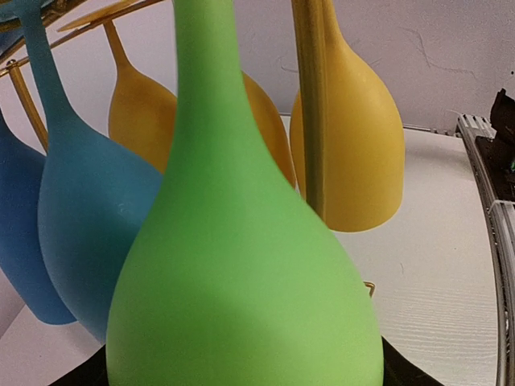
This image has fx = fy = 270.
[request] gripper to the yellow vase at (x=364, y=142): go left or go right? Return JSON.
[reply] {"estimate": "right"}
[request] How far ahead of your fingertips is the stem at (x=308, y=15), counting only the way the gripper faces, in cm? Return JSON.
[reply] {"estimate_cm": 3.4}
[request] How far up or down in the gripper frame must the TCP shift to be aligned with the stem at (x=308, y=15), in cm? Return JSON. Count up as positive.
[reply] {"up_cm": 10.7}
